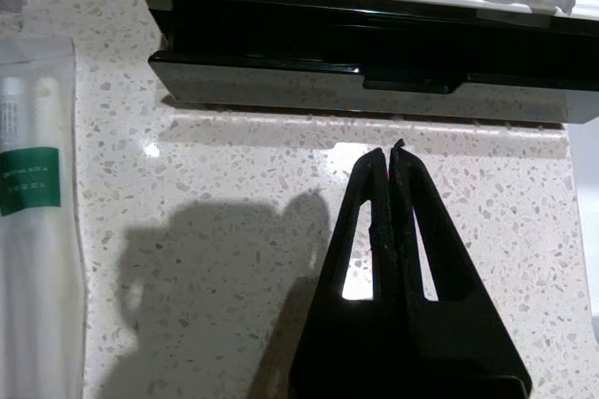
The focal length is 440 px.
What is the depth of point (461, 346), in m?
0.07
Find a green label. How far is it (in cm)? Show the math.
Pixel: (29, 189)
Edges: (26, 148), (30, 207)
Size in the image = sqrt((30 - 26)**2 + (207 - 148)**2) = 59 px
Actual size ~ 2.7 cm
Depth = focal length * actual size / size in the image = 440 * 2.7 / 59 = 20.1 cm
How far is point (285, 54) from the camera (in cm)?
19.5
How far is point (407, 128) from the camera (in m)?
0.24
